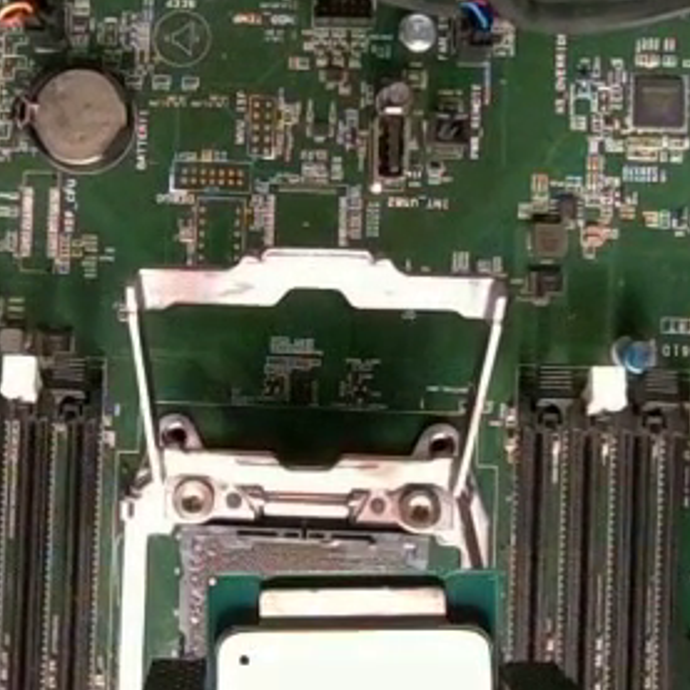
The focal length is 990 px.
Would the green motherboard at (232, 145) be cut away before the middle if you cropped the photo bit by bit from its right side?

no

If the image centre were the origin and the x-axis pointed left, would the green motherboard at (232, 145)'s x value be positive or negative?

positive

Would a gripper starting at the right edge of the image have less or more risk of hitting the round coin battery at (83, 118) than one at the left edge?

less

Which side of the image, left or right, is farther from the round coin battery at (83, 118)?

right

